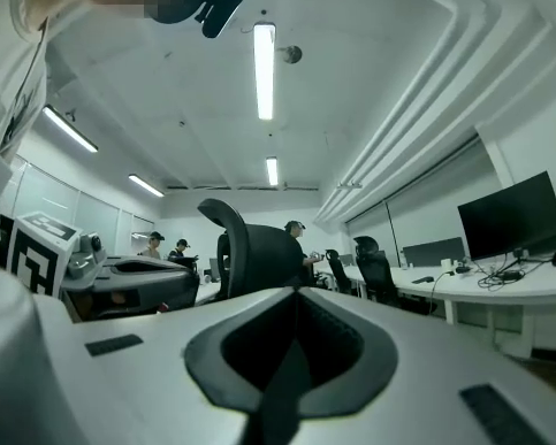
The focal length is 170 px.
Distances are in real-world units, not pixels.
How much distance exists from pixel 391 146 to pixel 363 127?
1.200 metres

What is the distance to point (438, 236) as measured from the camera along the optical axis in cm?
146.6

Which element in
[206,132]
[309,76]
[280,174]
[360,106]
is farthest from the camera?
[280,174]

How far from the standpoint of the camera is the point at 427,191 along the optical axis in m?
1.548

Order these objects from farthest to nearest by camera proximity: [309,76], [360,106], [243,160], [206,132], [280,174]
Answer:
[280,174]
[243,160]
[206,132]
[360,106]
[309,76]

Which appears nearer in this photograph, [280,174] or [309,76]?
[309,76]

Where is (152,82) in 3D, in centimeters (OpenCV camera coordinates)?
(-185.1, -193.4, 175.3)

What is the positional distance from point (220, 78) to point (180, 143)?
1900 millimetres

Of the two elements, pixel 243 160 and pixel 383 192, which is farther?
pixel 243 160

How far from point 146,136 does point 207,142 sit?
4.328 ft

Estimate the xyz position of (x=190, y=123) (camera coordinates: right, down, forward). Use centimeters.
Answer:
(-160.8, -173.8, 269.4)

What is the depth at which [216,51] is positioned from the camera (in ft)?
4.822

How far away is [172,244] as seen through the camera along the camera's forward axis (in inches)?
195.18

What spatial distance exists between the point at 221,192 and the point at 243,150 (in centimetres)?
220.8

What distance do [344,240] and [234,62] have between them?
411.1 centimetres

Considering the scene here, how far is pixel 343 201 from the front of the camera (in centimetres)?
332.0

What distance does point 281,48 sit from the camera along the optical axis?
124.4 cm

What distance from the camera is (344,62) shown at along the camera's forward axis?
155.3cm

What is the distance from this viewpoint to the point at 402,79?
4.137 ft

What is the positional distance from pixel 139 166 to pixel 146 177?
430mm

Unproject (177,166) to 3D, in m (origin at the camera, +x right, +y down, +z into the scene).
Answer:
(-2.668, -1.436, 4.161)

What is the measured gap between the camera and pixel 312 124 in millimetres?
2748

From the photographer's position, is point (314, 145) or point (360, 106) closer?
point (360, 106)
